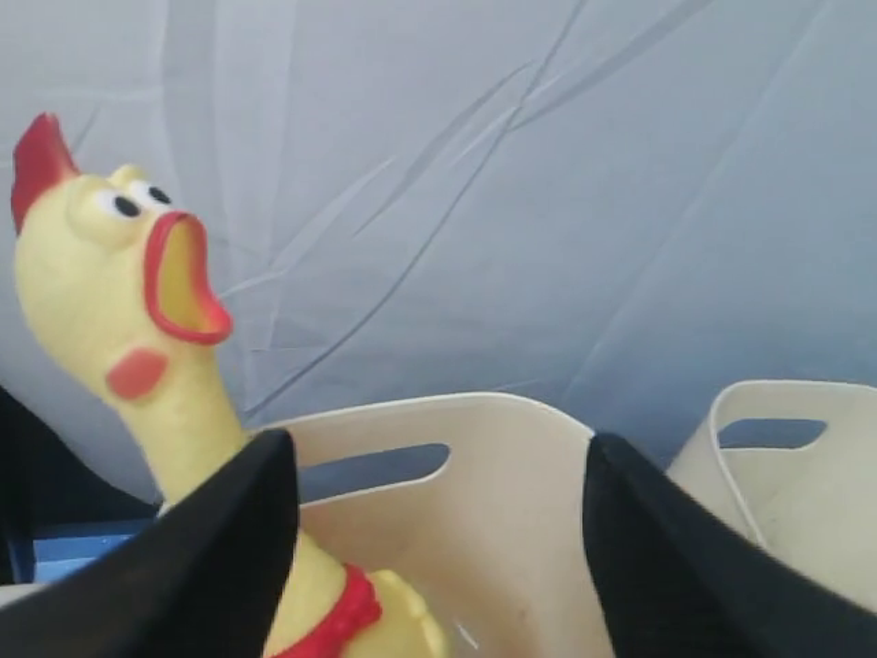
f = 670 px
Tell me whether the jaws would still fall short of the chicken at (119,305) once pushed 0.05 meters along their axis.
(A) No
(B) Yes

(B)

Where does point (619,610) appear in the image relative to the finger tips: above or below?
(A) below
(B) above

(A)

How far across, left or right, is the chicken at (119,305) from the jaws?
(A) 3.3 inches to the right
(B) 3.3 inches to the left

(B)

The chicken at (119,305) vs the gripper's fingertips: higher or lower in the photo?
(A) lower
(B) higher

(B)

